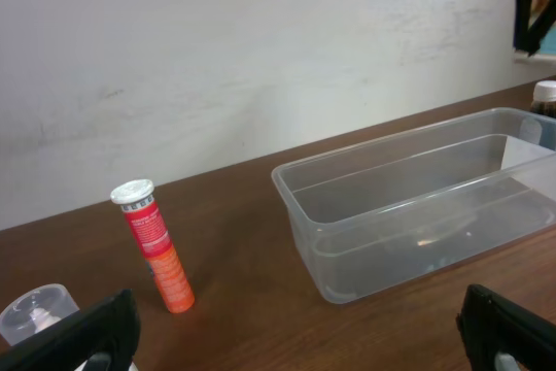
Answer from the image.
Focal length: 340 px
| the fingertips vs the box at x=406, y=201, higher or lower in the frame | lower |
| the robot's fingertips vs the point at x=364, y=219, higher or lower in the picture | lower |
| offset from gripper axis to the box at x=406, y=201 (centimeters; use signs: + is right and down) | 8.7, 6.2 |
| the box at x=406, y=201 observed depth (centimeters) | 27.9 |
